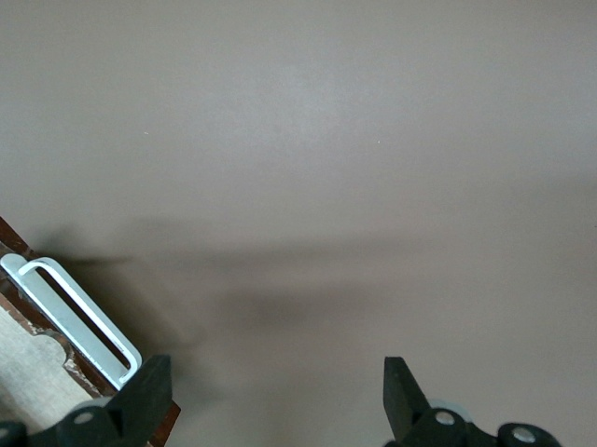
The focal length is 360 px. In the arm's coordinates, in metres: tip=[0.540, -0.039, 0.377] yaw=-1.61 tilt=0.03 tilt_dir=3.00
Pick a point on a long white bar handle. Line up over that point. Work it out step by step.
Long white bar handle: at (21, 270)
Going straight down, the gripper lands at: (292, 215)
Error right in the picture ≈ -0.286 m
Error up in the picture ≈ -0.032 m
Picture right, in the arm's axes = (cos(yaw), sin(yaw)) = (cos(-1.61), sin(-1.61)) = (-0.039, -0.999)
Picture up, in the arm's axes = (-sin(yaw), cos(yaw)) = (0.999, -0.039)
Move = error right × picture right + error up × picture up = -0.286 × (-0.039, -0.999) + (-0.032) × (0.999, -0.039) = (-0.021, 0.287) m
Goal = tip + move = (0.540, -0.039) + (-0.021, 0.287) = (0.519, 0.248) m
Distance to move = √((-0.021)² + 0.287²) = 0.288 m
Lined up to begin with (within 0.02 m)? 0.288 ≥ 0.02, so no
